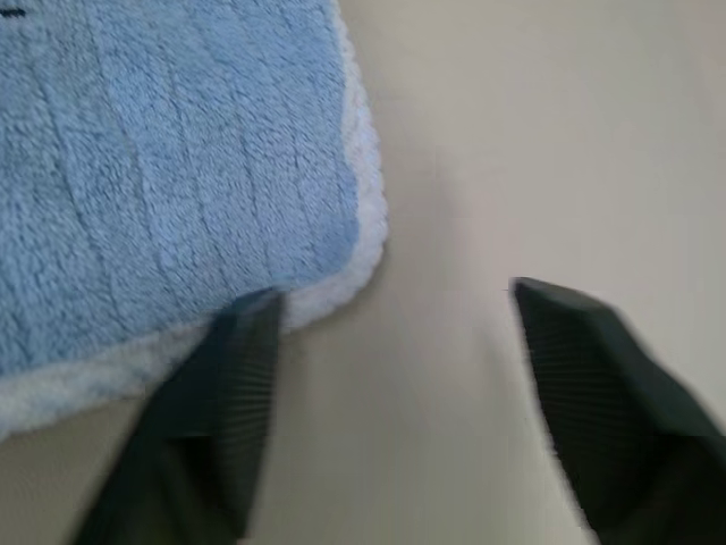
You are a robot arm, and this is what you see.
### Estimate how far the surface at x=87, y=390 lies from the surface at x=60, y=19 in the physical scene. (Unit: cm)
7.0cm

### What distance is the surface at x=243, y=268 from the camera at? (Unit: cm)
9.8cm

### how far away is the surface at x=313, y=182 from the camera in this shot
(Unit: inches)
4.5in

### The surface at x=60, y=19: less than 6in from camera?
Yes

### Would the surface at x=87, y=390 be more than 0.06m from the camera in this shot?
Yes

